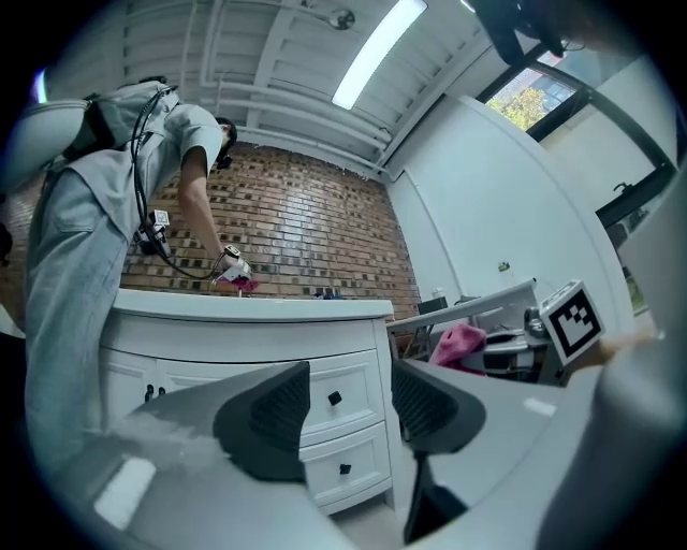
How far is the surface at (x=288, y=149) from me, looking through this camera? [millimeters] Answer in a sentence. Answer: From the lens, the surface at (x=288, y=149) is about 1392 millimeters away.
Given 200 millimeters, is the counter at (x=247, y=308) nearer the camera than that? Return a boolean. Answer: False
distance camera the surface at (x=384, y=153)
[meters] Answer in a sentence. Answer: The surface at (x=384, y=153) appears at a camera distance of 1.743 meters.
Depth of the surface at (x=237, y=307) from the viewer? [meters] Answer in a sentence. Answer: The surface at (x=237, y=307) is at a depth of 0.313 meters.
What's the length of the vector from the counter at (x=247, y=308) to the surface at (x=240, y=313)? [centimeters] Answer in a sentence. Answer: The counter at (x=247, y=308) and the surface at (x=240, y=313) sit about 1.7 centimeters from each other.
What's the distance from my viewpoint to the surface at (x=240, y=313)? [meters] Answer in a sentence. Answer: The depth of the surface at (x=240, y=313) is 0.312 meters.
